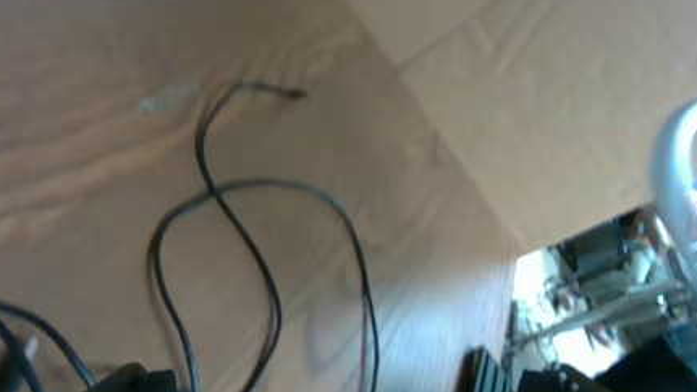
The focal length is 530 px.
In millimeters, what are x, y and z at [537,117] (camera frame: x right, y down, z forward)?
(310, -128, 862)

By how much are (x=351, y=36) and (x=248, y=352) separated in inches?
23.15

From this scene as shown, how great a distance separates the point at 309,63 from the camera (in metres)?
0.69

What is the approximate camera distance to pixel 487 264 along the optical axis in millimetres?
826

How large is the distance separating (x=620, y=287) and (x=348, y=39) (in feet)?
11.48

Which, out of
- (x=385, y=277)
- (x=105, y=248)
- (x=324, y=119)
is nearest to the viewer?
(x=105, y=248)

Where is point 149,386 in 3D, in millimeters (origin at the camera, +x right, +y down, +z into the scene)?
(-37, 35, 95)

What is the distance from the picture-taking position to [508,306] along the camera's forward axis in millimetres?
811

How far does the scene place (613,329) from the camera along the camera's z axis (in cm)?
369.8

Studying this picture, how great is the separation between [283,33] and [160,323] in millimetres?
443

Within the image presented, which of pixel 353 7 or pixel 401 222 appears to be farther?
pixel 353 7

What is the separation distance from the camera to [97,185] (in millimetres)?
371

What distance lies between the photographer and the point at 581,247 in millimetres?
3992

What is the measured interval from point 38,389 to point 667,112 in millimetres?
855

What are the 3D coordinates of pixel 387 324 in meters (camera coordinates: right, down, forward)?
(0.041, 0.135, 0.549)

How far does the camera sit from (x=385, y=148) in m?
0.74

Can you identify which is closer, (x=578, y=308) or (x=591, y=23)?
(x=591, y=23)

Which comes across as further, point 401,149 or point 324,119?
point 401,149

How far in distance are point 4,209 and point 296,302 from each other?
237mm

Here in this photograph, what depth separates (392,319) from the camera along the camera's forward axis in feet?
1.84

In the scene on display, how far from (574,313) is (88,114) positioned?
146.84 inches

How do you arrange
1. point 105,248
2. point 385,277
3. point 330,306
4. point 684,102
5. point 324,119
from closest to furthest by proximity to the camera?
1. point 105,248
2. point 330,306
3. point 385,277
4. point 324,119
5. point 684,102

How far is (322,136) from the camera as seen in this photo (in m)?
0.63
